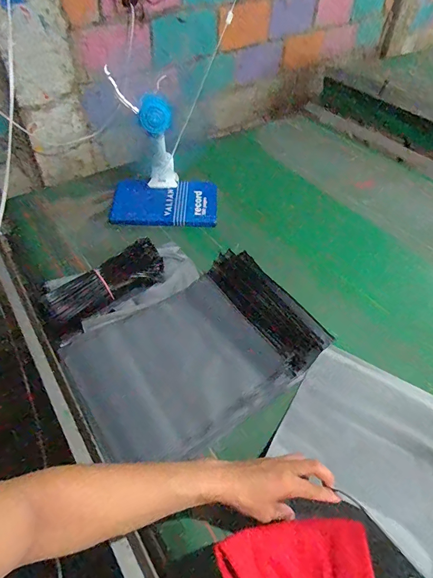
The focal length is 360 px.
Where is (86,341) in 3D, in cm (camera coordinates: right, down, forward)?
(-25.7, 10.4, 72.3)

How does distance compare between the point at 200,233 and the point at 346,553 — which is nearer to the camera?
the point at 346,553

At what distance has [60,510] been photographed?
35.7cm

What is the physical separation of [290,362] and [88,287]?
44.5 centimetres

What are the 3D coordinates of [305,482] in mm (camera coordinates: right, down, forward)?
(117, 254, 478)

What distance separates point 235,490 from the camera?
18.31 inches

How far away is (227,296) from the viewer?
0.79 meters

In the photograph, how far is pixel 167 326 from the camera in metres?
0.77

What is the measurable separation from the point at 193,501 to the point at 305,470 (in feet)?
0.49

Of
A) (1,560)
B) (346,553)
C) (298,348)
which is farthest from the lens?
(298,348)

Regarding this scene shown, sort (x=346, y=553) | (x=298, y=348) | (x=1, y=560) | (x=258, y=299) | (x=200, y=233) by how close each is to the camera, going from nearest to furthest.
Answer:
(x=1, y=560), (x=346, y=553), (x=298, y=348), (x=258, y=299), (x=200, y=233)

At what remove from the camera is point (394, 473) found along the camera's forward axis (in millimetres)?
605

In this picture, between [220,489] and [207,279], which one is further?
[207,279]

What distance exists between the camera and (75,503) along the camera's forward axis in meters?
0.37

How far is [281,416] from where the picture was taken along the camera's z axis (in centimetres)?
63.6

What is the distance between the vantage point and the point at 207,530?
1.685ft

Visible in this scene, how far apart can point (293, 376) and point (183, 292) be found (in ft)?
0.98

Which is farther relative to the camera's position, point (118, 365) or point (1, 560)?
point (118, 365)

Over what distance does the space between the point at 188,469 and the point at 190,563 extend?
16.0 centimetres

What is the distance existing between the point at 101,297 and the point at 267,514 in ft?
1.73

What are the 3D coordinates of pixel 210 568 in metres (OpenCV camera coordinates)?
(-0.008, 0.381, 0.499)

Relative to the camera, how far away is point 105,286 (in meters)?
0.78

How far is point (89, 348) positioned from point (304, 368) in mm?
421
